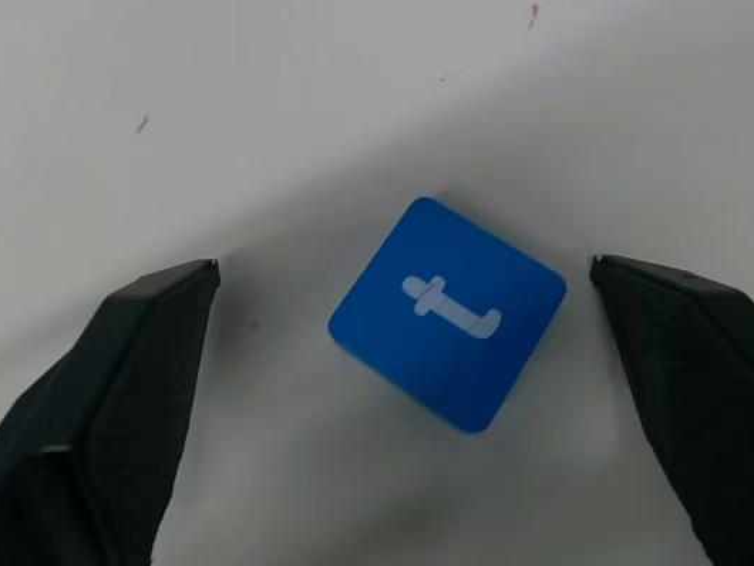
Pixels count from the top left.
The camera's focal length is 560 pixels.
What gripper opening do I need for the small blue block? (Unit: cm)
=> 3.2
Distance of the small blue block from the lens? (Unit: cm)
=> 9.9
